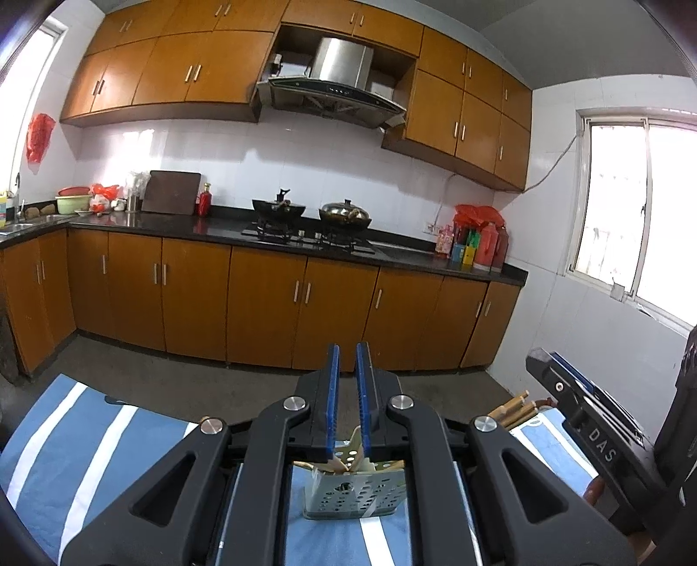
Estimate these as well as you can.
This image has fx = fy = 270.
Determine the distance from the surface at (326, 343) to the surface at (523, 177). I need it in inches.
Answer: 74.0 inches
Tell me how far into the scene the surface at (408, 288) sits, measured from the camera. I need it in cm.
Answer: 145.9 centimeters
